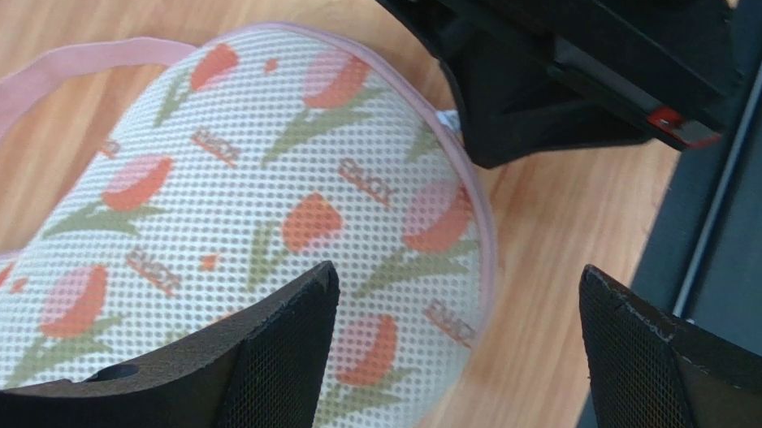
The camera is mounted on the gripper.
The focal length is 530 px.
Q1. In order to align with the bag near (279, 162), should the arm translate left or right? Tell me briefly.
A1. Left, that's it.

Q2. What is the depth gap between the gripper fingertips and the bag, along the approach direction only? Tell me briefly.
A2. Close to 0.053 m.

Q3. Say how far the tool tip is from the pink loop strap. Answer in a sentence.
A3. It's 0.255 m.

